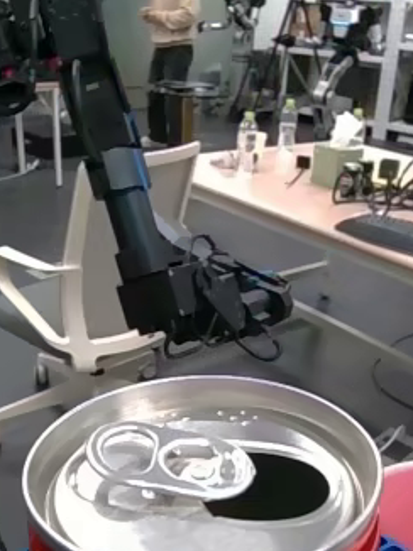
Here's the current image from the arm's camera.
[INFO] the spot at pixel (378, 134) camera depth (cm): 733.1
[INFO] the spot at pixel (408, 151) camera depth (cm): 681.4
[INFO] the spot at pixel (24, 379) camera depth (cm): 242.2
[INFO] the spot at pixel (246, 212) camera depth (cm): 201.3
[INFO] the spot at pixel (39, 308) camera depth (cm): 188.3
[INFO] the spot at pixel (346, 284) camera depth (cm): 349.3
